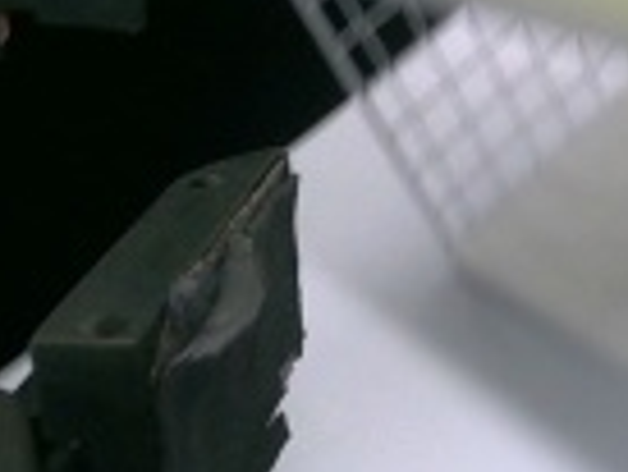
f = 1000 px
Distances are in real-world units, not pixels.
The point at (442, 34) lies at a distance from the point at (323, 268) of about 21.0cm.
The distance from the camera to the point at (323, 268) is 57.5cm.
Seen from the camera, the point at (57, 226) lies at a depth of 124.5cm.
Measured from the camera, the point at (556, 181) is 51.3cm away.
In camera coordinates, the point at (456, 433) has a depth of 44.5cm.
